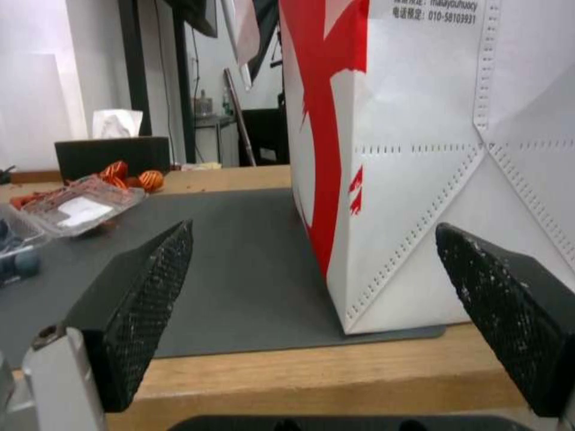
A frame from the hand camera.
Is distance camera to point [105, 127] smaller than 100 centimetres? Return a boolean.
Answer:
True
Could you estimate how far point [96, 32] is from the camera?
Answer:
81.5 centimetres
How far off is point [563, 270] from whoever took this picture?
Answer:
19.8 centimetres
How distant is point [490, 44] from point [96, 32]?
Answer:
97.5 centimetres
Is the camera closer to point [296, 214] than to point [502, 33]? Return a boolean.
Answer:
False
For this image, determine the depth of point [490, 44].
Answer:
16.8 centimetres
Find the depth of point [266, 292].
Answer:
25.9 centimetres
